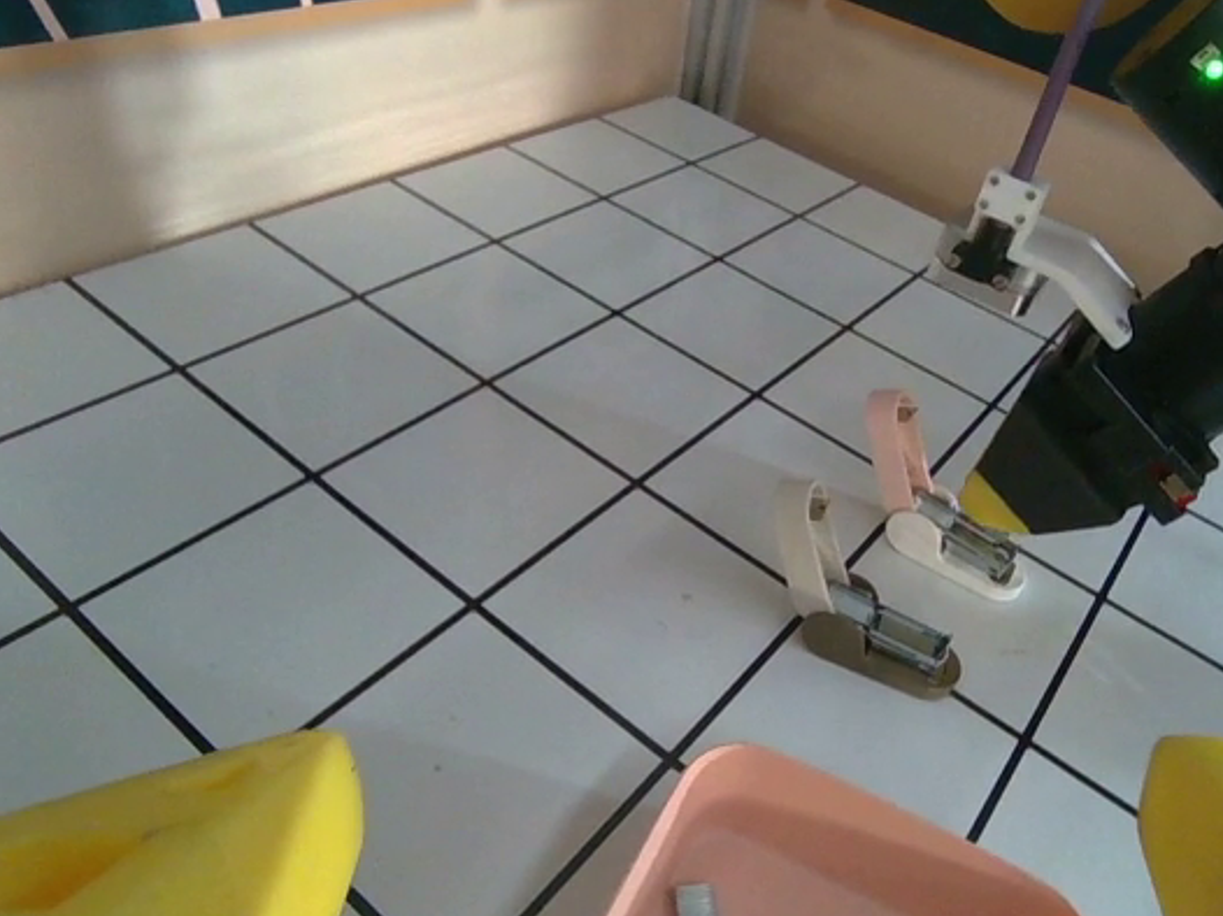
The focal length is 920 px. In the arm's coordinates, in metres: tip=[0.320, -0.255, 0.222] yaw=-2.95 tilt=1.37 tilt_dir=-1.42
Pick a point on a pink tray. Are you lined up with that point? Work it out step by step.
Pink tray: pixel (847, 893)
Going straight down, the gripper lands: below the picture
Gap right in the picture ~ 0.071 m
Gap up in the picture ~ 0.092 m
Picture right, in the arm's axes = (cos(yaw), sin(yaw)) = (cos(-2.95), sin(-2.95)) = (-0.982, -0.190)
Picture up, in the arm's axes = (-sin(yaw), cos(yaw)) = (0.190, -0.982)
Move = gap right * picture right + gap up * picture up = 0.071 * (-0.982, -0.190) + 0.092 * (0.190, -0.982) = (-0.052, -0.104) m
New position = tip + move = (0.320, -0.255) + (-0.052, -0.104) = (0.268, -0.359) m
Distance to move = sqrt((-0.052)**2 + (-0.104)**2) = 0.116 m
Lined up (within 0.02 m)? 0.116 >= 0.02, so no
